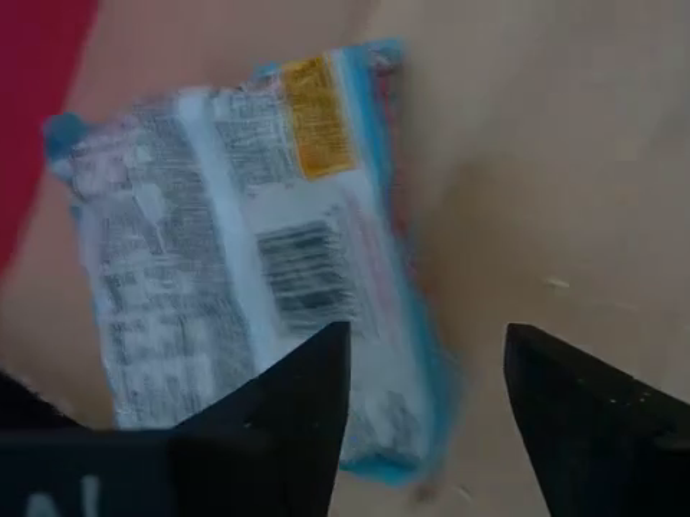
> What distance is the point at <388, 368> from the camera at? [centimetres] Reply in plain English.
Maybe 12 cm.
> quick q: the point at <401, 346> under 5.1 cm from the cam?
No
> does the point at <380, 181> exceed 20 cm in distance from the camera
No
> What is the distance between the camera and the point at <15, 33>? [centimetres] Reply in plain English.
Depth: 17 cm.
